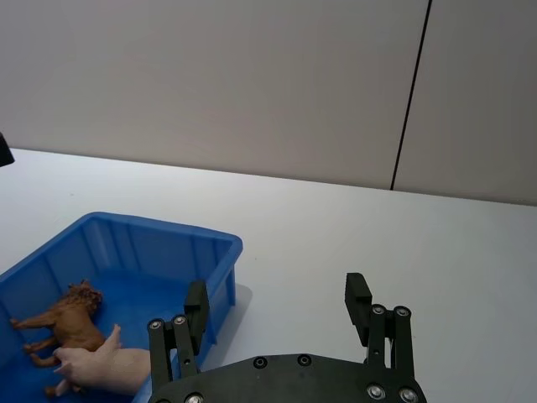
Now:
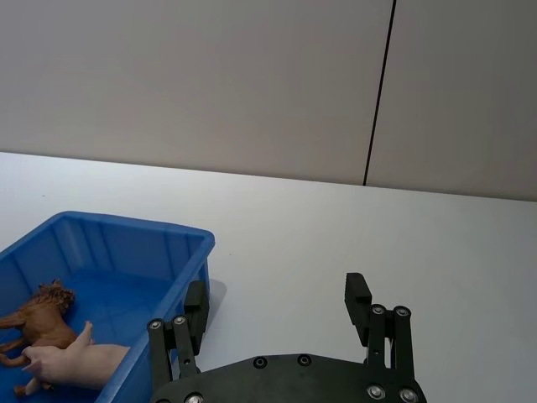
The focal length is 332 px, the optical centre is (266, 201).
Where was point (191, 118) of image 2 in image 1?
[217, 119]
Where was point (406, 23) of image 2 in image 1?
[442, 22]
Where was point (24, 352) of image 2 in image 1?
[55, 353]
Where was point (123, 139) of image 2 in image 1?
[149, 140]
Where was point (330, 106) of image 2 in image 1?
[358, 108]
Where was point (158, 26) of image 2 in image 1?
[185, 27]
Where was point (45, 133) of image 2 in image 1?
[74, 133]
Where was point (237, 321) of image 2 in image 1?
[263, 329]
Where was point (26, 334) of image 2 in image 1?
[56, 334]
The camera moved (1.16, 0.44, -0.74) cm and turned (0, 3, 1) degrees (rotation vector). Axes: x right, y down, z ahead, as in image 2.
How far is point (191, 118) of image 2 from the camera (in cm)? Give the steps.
Match in image 1: (217, 119)
Lens distortion: small
With the camera's turn undone = (217, 119) rotated by (0, -3, -1) degrees = (198, 119)
Shift in x = 198 - 191 = 7 px, too small to triangulate
Estimated depth ~ 55.9 cm
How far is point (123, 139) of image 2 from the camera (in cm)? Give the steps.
Match in image 1: (149, 140)
Lens distortion: small
With the camera's turn undone = (149, 140) rotated by (0, -3, -1) degrees = (128, 141)
Shift in x = 128 - 123 = 5 px, too small to triangulate
Estimated depth ~ 60.1 cm
